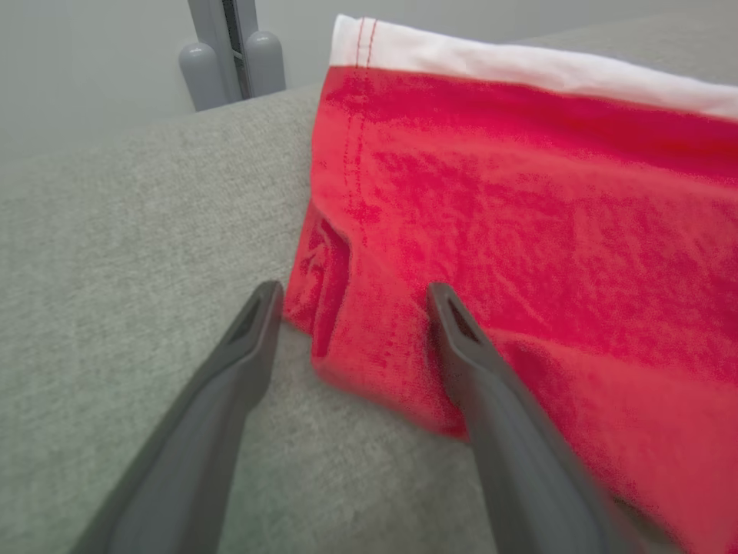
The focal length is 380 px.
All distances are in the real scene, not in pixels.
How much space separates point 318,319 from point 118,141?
11.6 cm

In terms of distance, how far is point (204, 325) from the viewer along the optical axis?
10.0cm

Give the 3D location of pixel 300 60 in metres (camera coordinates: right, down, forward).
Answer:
(-0.079, -0.249, 0.422)

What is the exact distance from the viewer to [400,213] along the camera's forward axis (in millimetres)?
121

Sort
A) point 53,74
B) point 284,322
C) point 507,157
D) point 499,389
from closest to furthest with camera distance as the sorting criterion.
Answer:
point 499,389 → point 284,322 → point 507,157 → point 53,74

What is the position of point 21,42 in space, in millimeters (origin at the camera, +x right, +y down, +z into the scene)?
(-300, -202, 300)

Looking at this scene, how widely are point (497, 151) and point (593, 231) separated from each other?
1.68 inches

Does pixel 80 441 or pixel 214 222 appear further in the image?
pixel 214 222

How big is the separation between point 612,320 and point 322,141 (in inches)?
4.31

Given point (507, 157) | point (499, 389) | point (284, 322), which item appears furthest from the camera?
point (507, 157)

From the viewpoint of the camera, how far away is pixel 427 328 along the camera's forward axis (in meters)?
0.099

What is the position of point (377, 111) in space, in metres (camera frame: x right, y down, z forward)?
(0.004, -0.064, 0.144)

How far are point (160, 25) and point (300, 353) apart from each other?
390mm

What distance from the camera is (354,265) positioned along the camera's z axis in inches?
4.14

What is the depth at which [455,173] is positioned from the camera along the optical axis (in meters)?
0.129

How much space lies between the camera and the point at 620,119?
142 mm

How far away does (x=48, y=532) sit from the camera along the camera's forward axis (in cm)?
7.4

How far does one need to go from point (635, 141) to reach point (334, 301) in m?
0.133

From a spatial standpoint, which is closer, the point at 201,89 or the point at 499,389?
the point at 499,389

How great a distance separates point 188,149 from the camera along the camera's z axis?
5.60 inches

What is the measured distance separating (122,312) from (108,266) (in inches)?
0.71

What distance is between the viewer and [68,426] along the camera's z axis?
8.5cm

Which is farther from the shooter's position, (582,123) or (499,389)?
(582,123)
